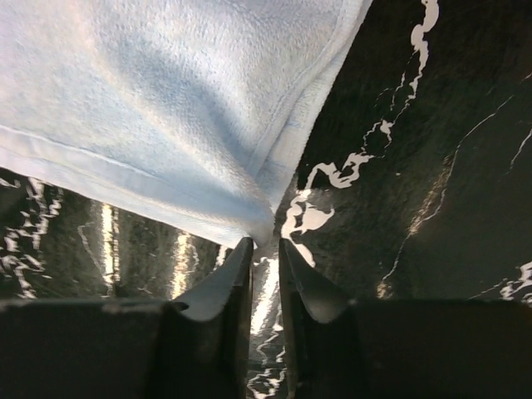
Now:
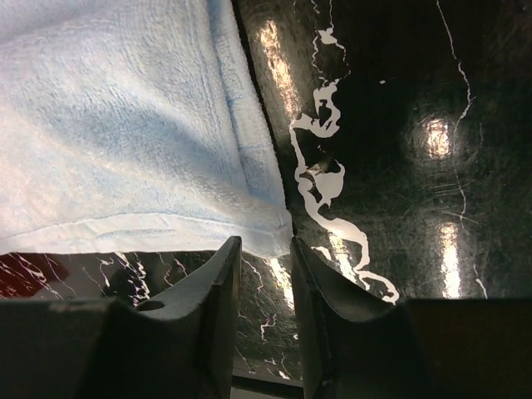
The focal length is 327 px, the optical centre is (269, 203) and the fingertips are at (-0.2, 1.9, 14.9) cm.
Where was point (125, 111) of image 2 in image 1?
[190, 74]
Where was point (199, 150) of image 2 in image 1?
[232, 144]
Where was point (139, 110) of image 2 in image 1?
[203, 81]
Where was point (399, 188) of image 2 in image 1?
[360, 243]
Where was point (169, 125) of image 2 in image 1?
[218, 108]
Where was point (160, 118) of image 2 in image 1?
[215, 99]
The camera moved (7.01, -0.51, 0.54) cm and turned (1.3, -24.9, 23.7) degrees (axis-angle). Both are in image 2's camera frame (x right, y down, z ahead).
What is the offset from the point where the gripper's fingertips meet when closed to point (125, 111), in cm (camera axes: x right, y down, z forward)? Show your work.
In image 1: (190, 74)
Lens distortion: small
Without the rotation = (190, 74) rotated by (-1.3, 24.9, -23.7) degrees = (288, 99)
Shift in x = 288 - 125 = 163 px
Pixels from centre = 288 - 269 = 19 px
Depth = (focal length · move right - pixels from centre · move ahead) / shift = (327 · 7.01 - 19 · 0.54) / 163 = (2292.27 - 10.26) / 163 = 2282.01 / 163 = 14.0 cm
Right of the camera = (x - centre x) · depth / focal length = (125 - 269) · 14.0 / 327 = -6.2 cm
Down from the camera = (y - centre y) · depth / focal length = (111 - 203) · 14.0 / 327 = -3.9 cm
From the fingertips = (right, down, depth) - fingertips = (-6.2, -3.9, 14.0) - (-0.2, 1.9, 14.9) = (-6.0, -5.8, -0.9) cm
Between the fingers? no
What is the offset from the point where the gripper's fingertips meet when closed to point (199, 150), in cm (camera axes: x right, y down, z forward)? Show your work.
In image 1: (232, 144)
Lens distortion: small
Without the rotation = (232, 144) rotated by (-1.3, 24.9, -23.7) degrees = (353, 140)
Shift in x = 353 - 199 = 154 px
Pixels from centre = 353 - 269 = 84 px
Depth = (focal length · move right - pixels from centre · move ahead) / shift = (327 · 7.01 - 84 · 0.54) / 154 = (2292.27 - 45.36) / 154 = 2246.91 / 154 = 14.6 cm
Right of the camera = (x - centre x) · depth / focal length = (199 - 269) · 14.6 / 327 = -3.1 cm
Down from the camera = (y - centre y) · depth / focal length = (150 - 203) · 14.6 / 327 = -2.4 cm
From the fingertips = (right, down, depth) - fingertips = (-3.1, -2.4, 14.6) - (-0.2, 1.9, 14.9) = (-2.9, -4.3, -0.3) cm
Between the fingers? no
